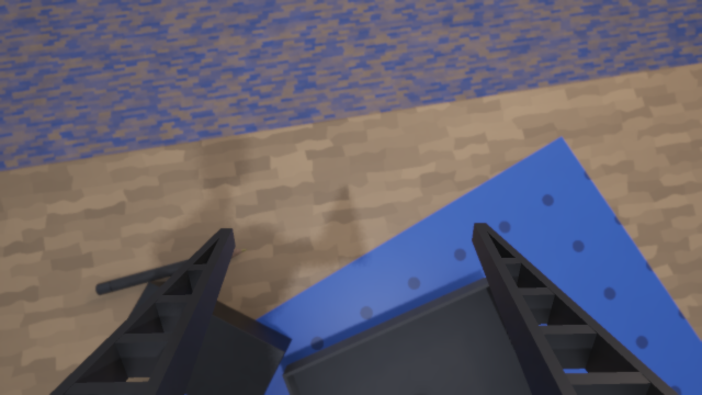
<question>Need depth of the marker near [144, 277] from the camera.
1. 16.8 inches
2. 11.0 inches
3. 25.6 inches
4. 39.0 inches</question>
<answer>1. 16.8 inches</answer>
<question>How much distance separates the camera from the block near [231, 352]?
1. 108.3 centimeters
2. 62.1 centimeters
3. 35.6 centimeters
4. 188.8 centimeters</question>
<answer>3. 35.6 centimeters</answer>
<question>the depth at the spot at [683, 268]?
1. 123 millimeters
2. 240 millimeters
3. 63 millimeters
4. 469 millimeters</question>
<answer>4. 469 millimeters</answer>
